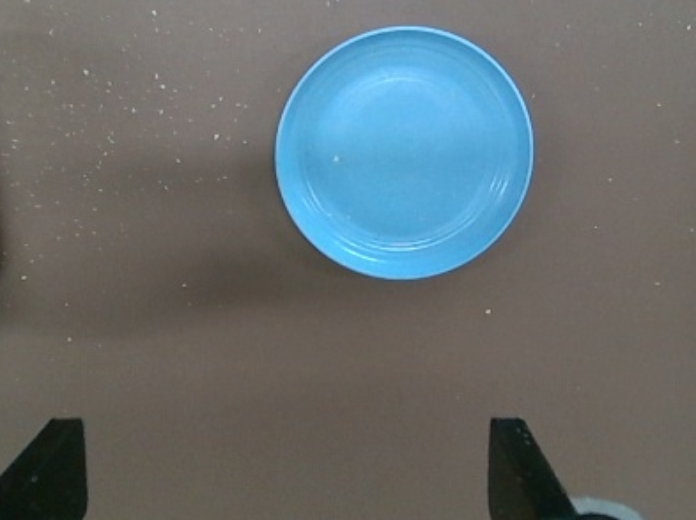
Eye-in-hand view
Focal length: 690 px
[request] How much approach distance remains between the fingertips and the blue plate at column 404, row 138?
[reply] about 38.3 cm
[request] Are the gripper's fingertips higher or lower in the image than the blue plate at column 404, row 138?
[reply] lower
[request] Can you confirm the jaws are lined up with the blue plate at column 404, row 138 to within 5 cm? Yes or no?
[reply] no
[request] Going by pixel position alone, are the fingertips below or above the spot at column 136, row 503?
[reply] above
